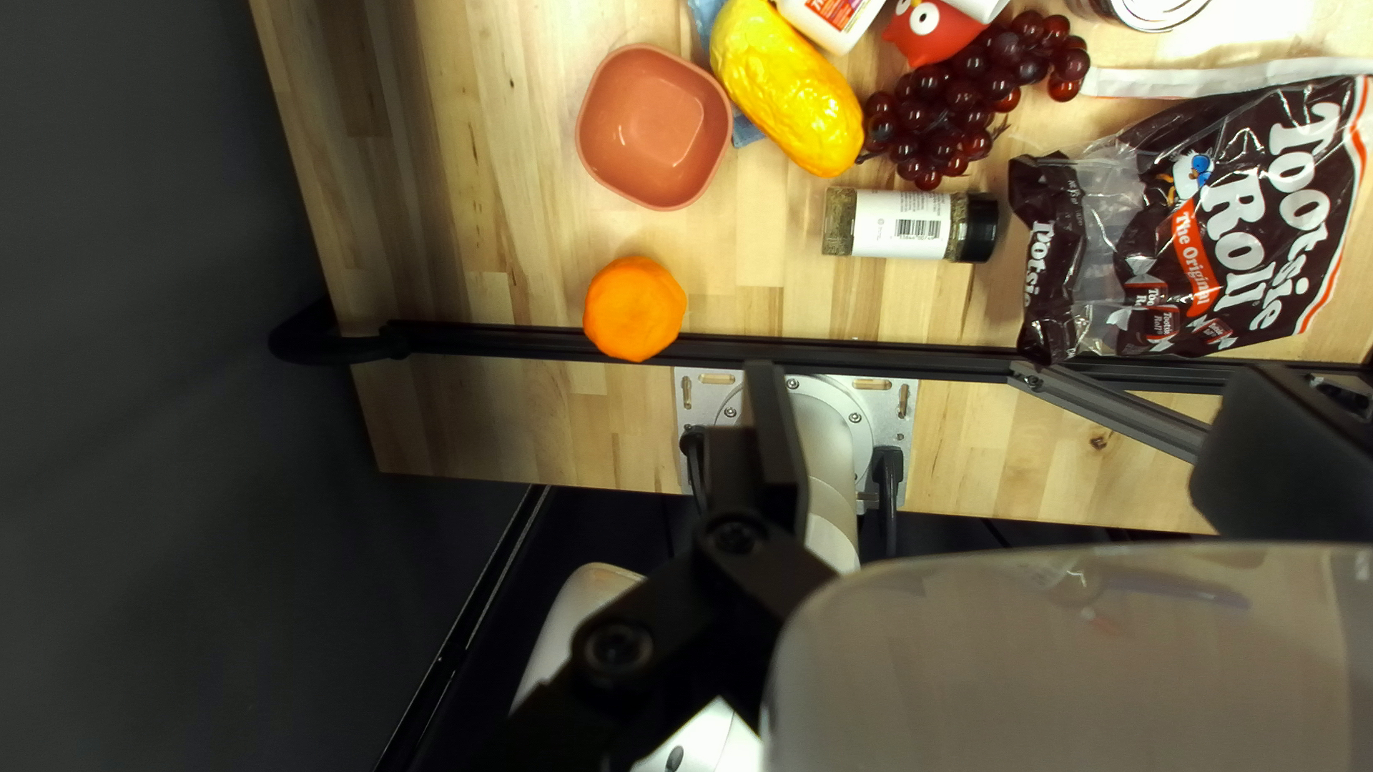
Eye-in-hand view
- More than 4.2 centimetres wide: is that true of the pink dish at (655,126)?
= Yes
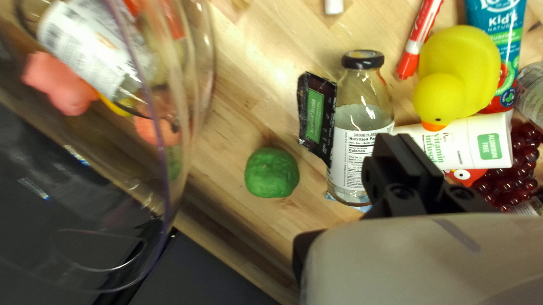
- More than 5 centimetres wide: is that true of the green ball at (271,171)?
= Yes
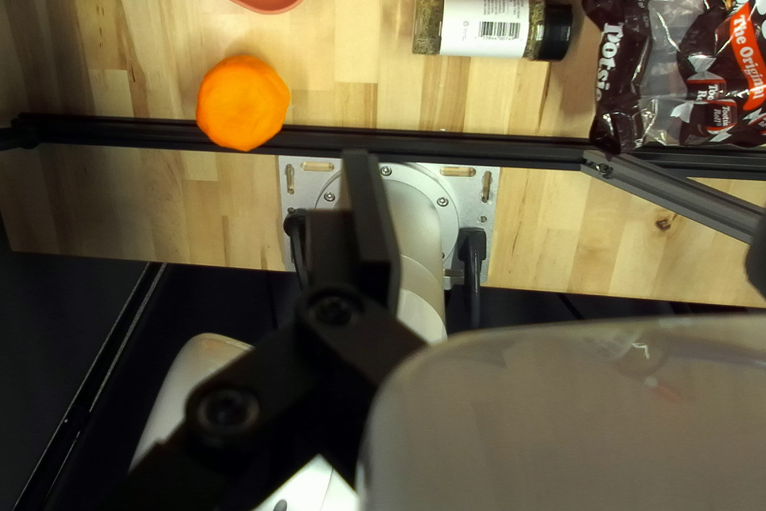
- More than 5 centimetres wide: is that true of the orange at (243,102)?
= Yes
